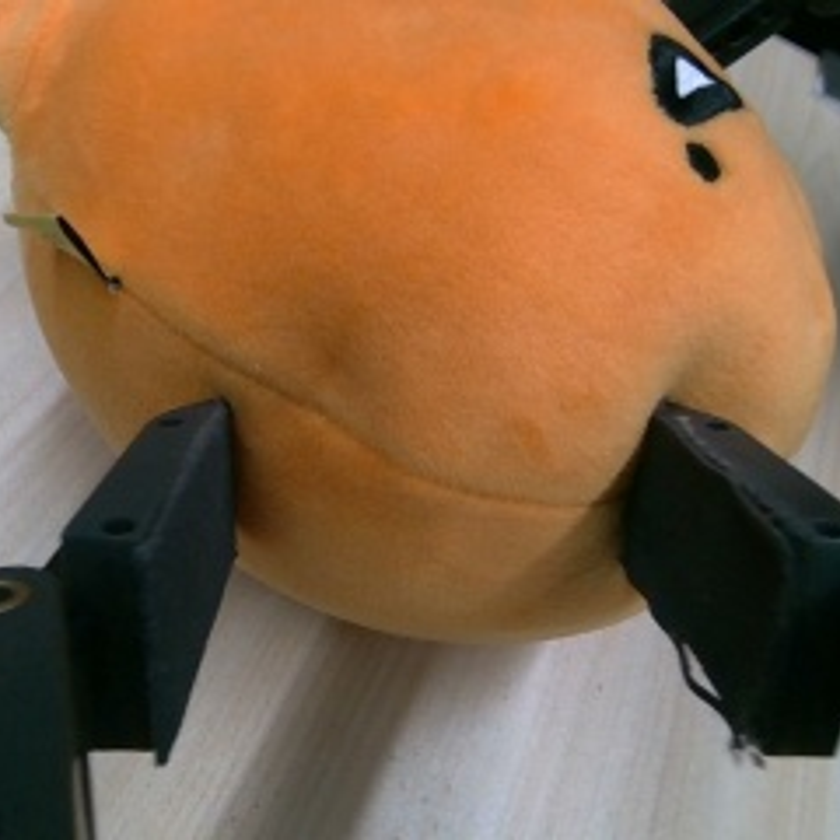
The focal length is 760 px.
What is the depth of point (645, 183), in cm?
9.9
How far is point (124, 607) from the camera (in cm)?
6.7
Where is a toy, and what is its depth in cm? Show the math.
Pixel: (414, 264)
Endpoints: (40, 322), (834, 322)
Size in pixels = 834 - 40 = 794 px
Physical size ~ 11.1 cm
Distance from the camera = focal length * physical size / size in pixels = 760 * 11.1 / 794 = 10.6 cm
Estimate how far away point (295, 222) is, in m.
0.100
